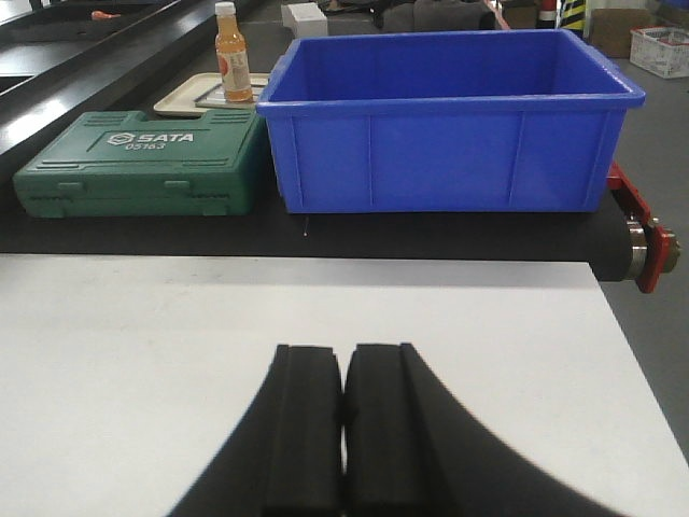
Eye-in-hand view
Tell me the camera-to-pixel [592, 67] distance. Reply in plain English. Estimated at 75 cm.
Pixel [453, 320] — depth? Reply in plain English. It's about 64 cm away.
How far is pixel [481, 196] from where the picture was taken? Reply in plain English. Pixel [481, 196] sits about 73 cm away.
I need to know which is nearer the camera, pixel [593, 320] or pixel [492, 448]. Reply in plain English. That would be pixel [492, 448].
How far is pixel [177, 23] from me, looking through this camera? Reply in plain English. Somewhere near 183 cm.
